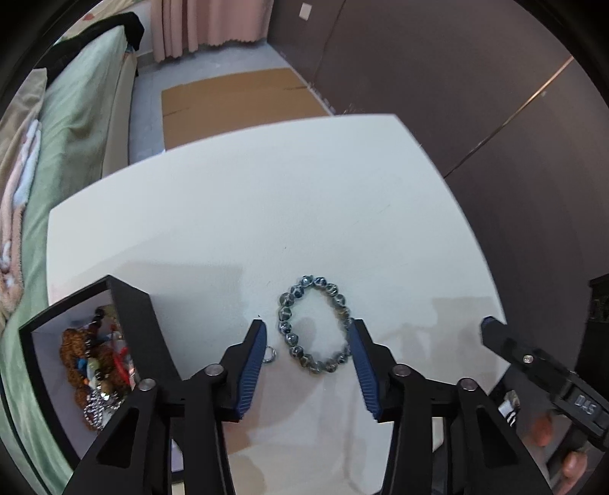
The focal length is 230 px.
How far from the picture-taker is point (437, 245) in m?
0.210

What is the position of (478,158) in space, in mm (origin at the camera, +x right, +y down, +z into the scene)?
(434, -268, 426)

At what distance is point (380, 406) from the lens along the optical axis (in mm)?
64

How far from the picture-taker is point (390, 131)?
0.245m

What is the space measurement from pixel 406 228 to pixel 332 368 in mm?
143

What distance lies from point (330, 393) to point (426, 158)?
279 millimetres

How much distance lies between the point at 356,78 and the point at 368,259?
0.833 metres

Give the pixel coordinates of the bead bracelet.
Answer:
(315, 329)

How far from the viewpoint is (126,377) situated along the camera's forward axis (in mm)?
99

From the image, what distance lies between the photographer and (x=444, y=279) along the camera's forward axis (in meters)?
0.201

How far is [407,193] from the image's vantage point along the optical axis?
220 mm

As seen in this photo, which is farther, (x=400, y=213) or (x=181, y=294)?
(x=400, y=213)

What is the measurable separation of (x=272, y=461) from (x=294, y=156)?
0.258m

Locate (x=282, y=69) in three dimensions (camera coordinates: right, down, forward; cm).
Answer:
(-12.5, -103.8, 92.2)

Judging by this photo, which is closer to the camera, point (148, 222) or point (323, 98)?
point (148, 222)

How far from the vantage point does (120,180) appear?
0.158 metres

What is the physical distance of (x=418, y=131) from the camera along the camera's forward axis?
0.558 m

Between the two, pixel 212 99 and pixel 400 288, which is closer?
pixel 400 288

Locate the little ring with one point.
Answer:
(269,355)
